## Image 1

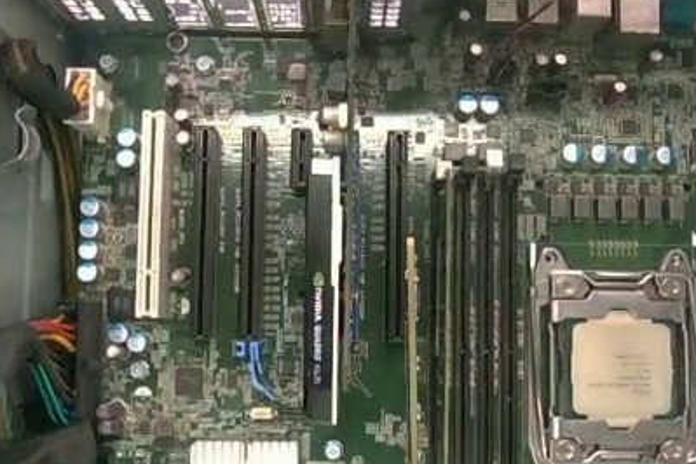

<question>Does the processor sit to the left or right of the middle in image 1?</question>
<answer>right</answer>
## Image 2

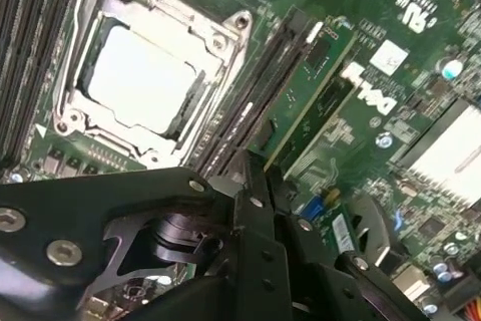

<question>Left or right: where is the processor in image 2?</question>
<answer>left</answer>
